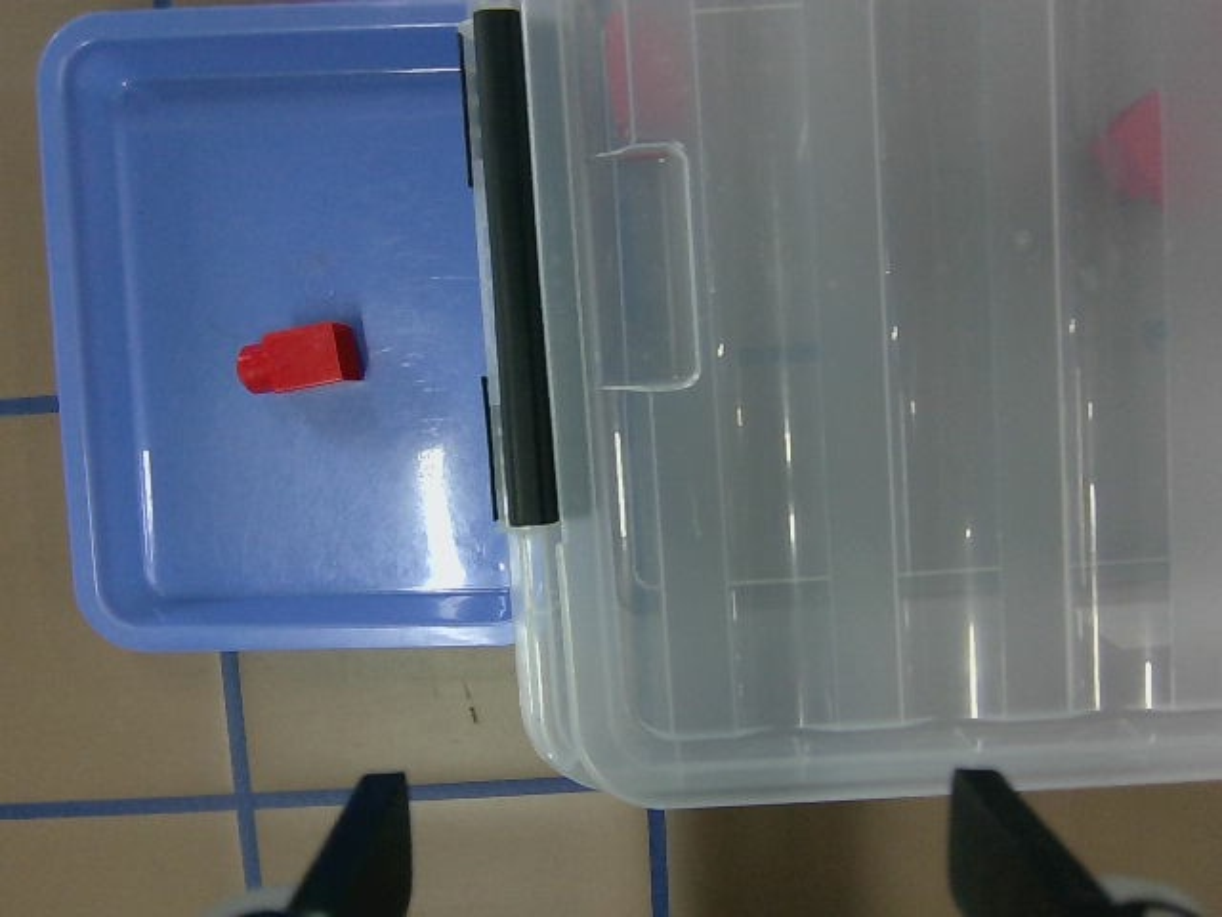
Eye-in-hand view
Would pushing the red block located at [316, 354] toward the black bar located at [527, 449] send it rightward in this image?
yes

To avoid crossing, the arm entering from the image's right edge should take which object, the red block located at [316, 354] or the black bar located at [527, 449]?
the black bar

